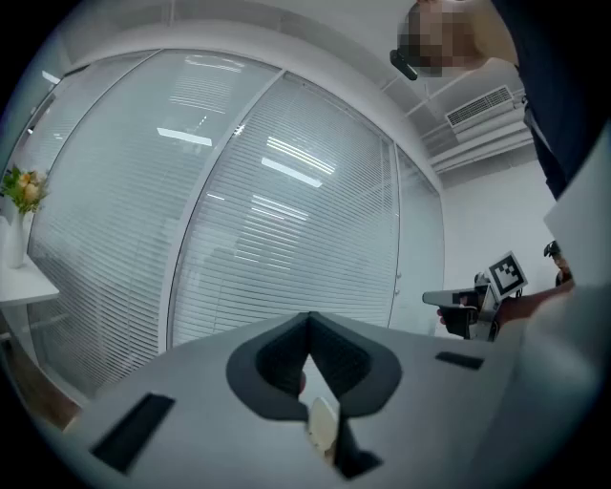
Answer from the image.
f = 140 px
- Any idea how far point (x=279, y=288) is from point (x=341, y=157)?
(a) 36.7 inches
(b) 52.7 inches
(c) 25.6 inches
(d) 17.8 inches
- c
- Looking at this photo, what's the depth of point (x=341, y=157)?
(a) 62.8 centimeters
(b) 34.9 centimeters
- a
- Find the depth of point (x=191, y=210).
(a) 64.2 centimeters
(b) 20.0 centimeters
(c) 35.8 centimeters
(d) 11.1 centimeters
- c
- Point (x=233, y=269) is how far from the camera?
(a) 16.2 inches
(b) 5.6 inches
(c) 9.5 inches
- a
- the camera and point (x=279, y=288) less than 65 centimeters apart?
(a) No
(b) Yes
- b
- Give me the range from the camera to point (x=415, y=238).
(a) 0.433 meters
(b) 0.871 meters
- b
